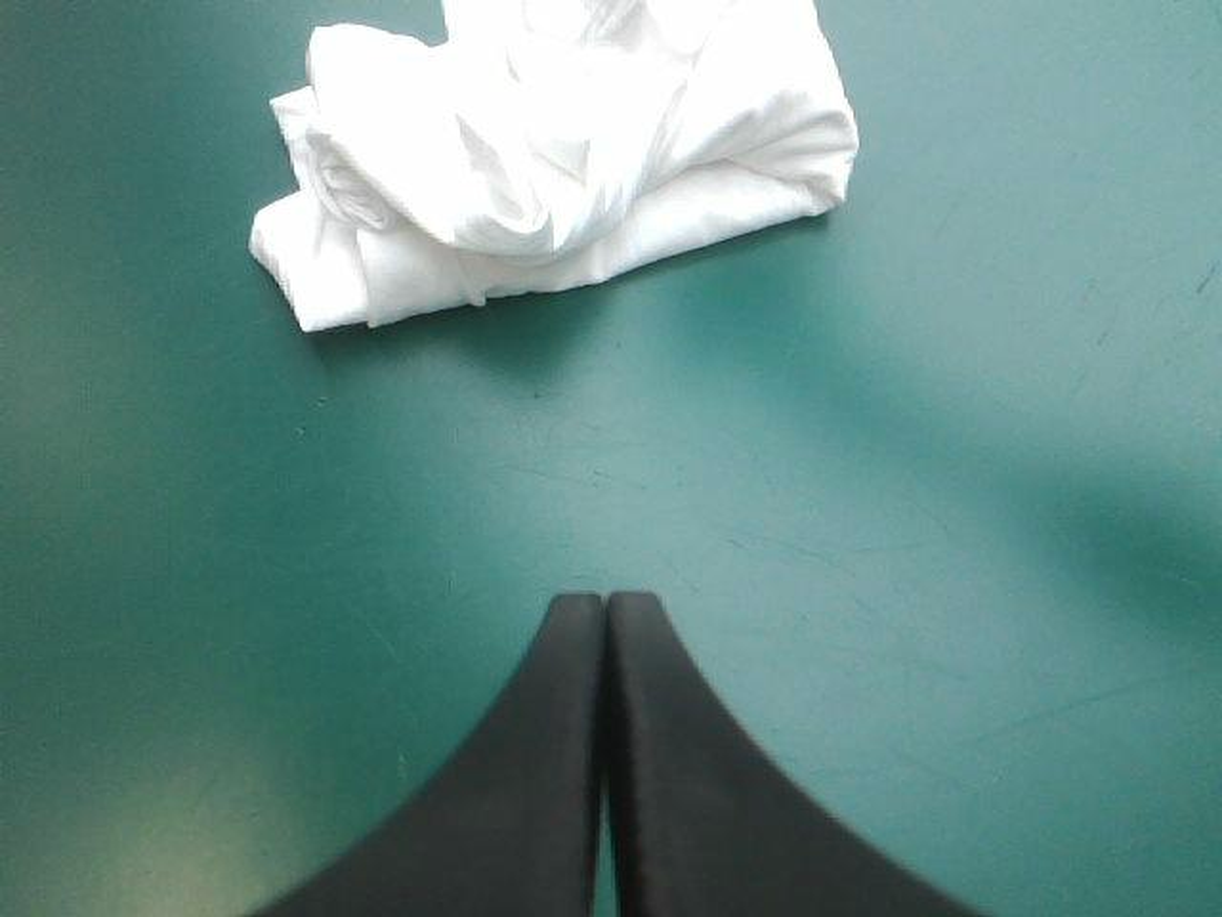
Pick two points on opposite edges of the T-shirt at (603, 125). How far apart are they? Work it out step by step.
Actual span ~ 23.7 cm
Endpoints: (298, 184), (840, 81)
Span in the image = sqrt((840 - 298)**2 + (184 - 81)**2) = 552 px
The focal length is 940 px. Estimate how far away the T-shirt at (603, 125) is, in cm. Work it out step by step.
Depth = focal length * actual span / span in the image = 940 * 23.7 / 552 = 40.4 cm
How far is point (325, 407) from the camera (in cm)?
39.2
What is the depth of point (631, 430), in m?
0.392
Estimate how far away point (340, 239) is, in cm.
39.1
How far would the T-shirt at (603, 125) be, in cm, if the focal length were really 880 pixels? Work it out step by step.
Depth = focal length * actual span / span in the image = 880 * 23.7 / 552 = 37.8 cm
